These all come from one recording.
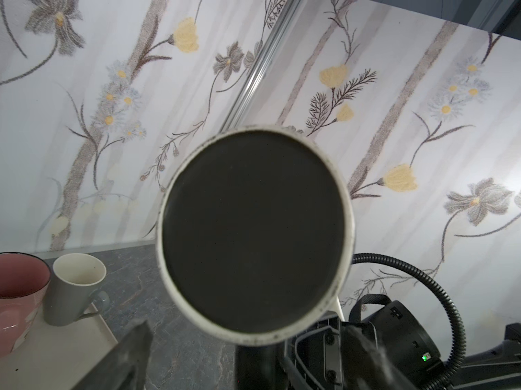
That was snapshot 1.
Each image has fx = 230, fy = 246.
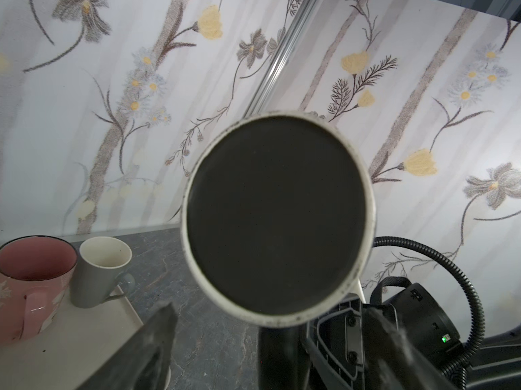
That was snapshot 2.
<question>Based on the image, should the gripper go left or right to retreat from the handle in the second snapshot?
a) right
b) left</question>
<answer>a</answer>
